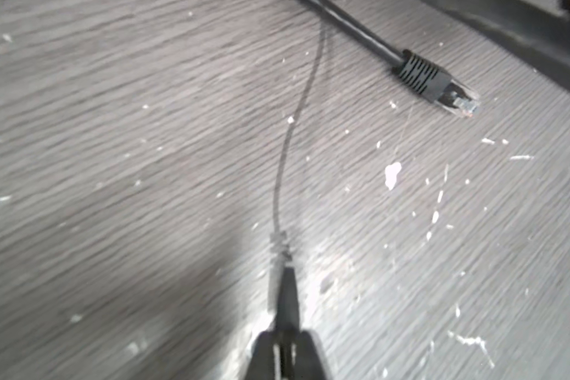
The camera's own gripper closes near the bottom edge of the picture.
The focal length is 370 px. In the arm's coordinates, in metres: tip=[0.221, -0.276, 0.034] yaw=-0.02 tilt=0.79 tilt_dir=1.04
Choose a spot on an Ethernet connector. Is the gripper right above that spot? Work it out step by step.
Ethernet connector: pixel (437, 89)
Spot straight below the gripper: (276, 356)
Error right in the image ≈ 0.080 m
Error up in the image ≈ 0.084 m
Image right, in the arm's axes = (cos(yaw), sin(yaw)) = (cos(-0.02), sin(-0.02)) = (1.000, -0.020)
Image up, in the arm's axes = (-sin(yaw), cos(yaw)) = (0.020, 1.000)
Move = error right · image right + error up · image up = 0.080 · (1.000, -0.020) + 0.084 · (0.020, 1.000) = (0.082, 0.082) m
Goal = tip + move = (0.221, -0.276) + (0.082, 0.082) = (0.303, -0.194) m
Length of the move = √(0.082² + 0.082²) = 0.116 m
Lined up (within 0.02 m)? 0.116 ≥ 0.02, so no
